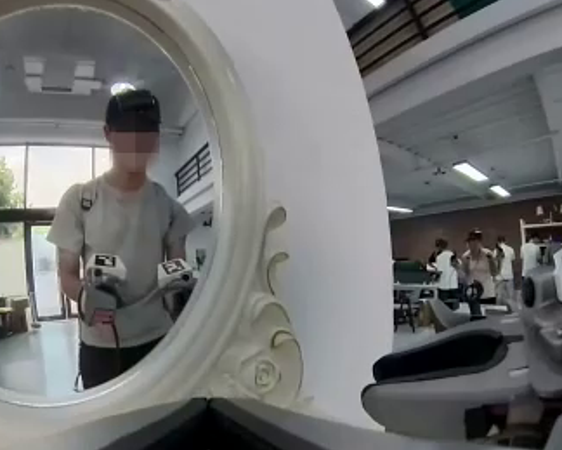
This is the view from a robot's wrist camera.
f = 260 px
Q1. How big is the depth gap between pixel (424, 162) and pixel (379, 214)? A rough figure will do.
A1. 140in

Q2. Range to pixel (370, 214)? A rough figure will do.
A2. 23in

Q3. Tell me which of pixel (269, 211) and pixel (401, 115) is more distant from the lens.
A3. pixel (401, 115)

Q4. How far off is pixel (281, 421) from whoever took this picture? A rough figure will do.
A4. 3in

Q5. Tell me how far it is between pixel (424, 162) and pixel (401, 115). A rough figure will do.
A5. 75in

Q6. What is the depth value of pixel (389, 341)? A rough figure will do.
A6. 24in

